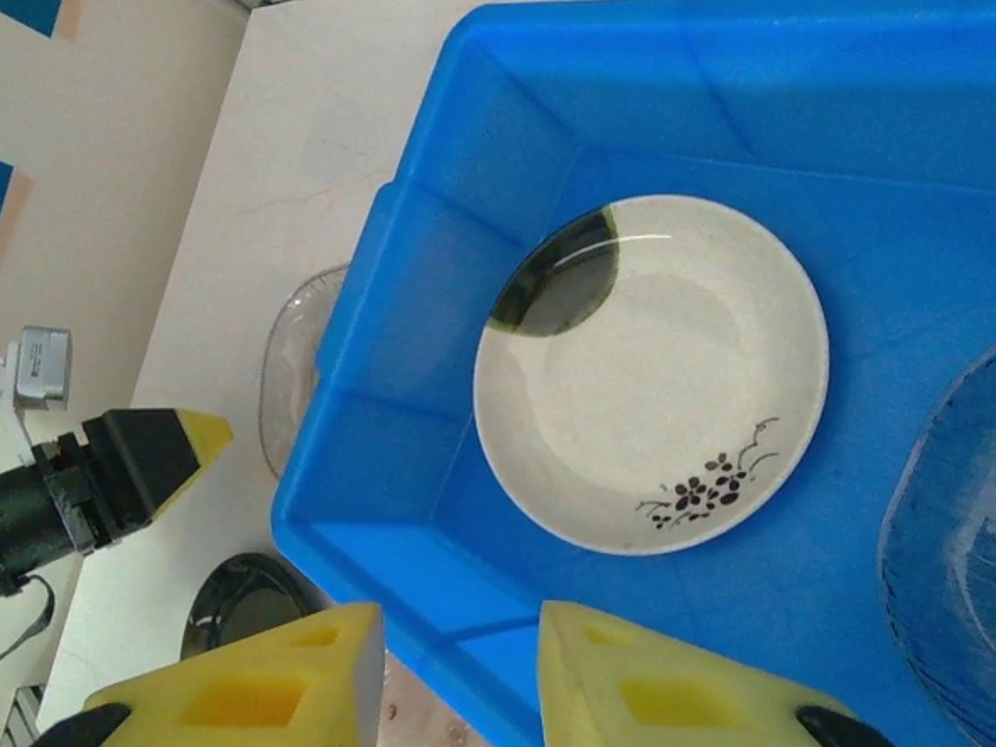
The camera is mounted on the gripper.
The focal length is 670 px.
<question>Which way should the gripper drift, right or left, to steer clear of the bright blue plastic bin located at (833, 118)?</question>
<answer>left</answer>
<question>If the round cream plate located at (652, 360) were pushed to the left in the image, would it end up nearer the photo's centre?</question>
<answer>yes</answer>
